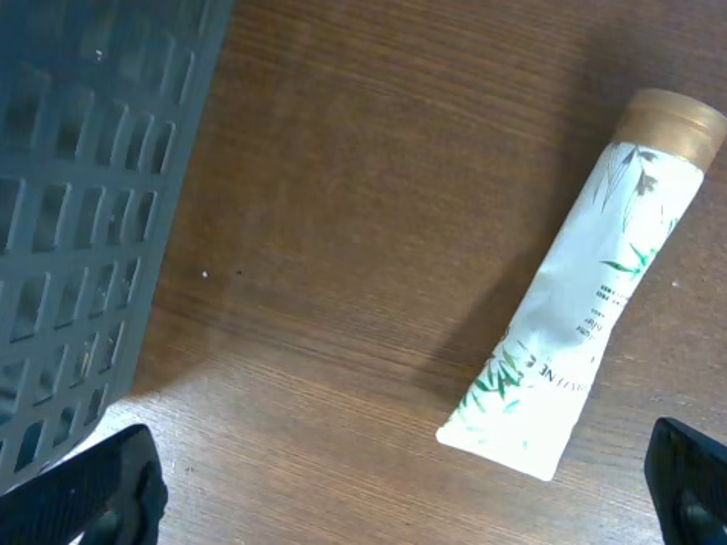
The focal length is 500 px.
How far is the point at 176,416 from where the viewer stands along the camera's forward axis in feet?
1.072

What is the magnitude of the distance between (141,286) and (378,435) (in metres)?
0.165

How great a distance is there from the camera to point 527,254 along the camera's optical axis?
27.9cm

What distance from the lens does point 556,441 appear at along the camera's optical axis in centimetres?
25.6

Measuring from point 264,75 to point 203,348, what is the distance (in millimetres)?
172

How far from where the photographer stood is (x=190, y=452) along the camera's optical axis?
1.072ft

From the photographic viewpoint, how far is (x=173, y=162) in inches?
11.43

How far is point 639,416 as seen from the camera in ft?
0.897

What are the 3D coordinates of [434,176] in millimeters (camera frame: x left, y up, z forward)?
(-42, 56, 287)

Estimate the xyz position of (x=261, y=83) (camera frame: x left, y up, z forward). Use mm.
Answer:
(60, 113, 302)

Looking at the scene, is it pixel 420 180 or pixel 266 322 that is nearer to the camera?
pixel 420 180

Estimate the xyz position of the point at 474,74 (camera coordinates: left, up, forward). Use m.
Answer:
(-0.064, 0.114, 0.279)

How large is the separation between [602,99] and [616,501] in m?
0.233

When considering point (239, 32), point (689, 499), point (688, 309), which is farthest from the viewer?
point (239, 32)

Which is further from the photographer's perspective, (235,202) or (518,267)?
(235,202)

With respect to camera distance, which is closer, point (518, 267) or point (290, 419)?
point (518, 267)

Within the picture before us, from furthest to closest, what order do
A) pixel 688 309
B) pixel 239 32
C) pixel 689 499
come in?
pixel 239 32 → pixel 688 309 → pixel 689 499

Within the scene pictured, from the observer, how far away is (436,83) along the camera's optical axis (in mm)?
283

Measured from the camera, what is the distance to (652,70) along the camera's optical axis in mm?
260

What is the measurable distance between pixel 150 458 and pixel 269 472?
0.784 feet

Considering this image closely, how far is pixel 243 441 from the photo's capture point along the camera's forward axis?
32.0cm

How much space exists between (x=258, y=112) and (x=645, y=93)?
212 mm

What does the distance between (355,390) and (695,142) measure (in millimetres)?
225
